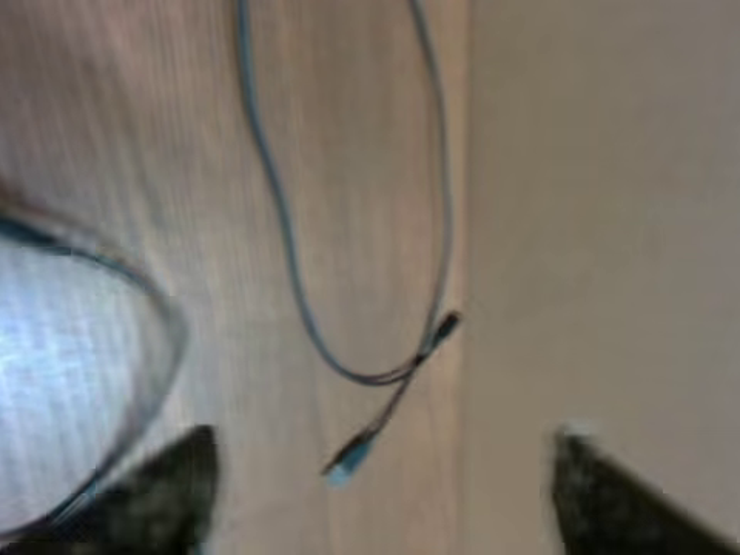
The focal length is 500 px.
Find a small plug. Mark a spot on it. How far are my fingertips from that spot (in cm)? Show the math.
Where the fingertips would meet: at (387, 455), depth: about 9.5 cm
Small plug: at (341, 467), depth: about 37.4 cm
Ahead = object depth - fingertip depth = 37.4 - 9.5 = 27.9 cm
Right of the fingertips: about -3.8 cm
Down from the fingertips: about 10.8 cm
Straight-line distance = sqrt(ahead^2 + right^2 + down^2) = sqrt(27.9^2 + (-3.8)^2 + 10.8^2) = 30.2 cm
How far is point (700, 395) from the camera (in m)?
0.34
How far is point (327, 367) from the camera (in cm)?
35.1
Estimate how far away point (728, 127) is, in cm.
28.9
